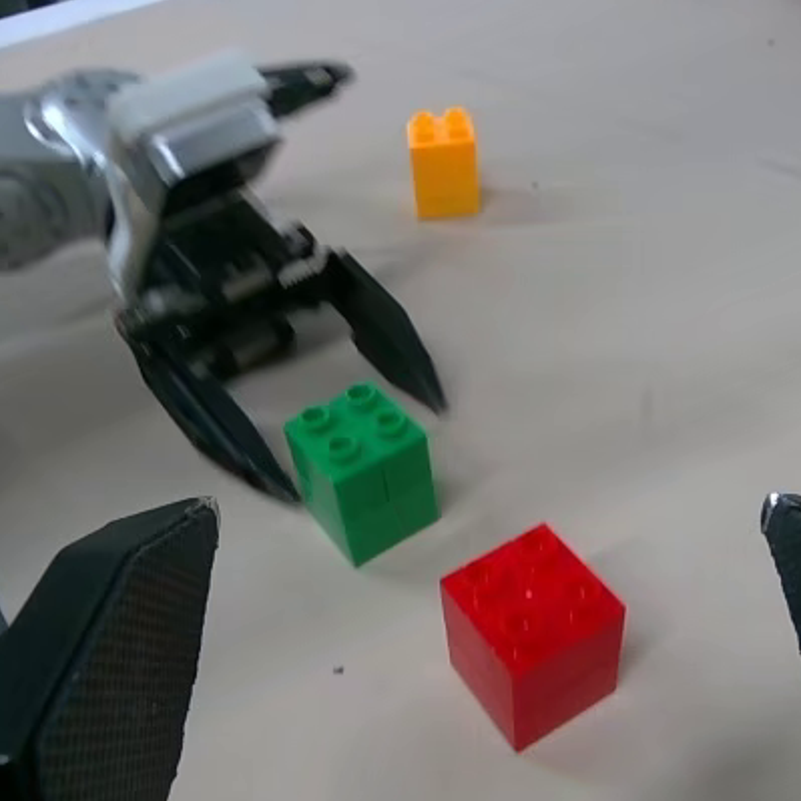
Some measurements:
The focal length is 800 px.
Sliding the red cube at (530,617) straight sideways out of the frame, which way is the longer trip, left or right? left
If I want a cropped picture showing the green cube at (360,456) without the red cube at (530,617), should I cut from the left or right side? right
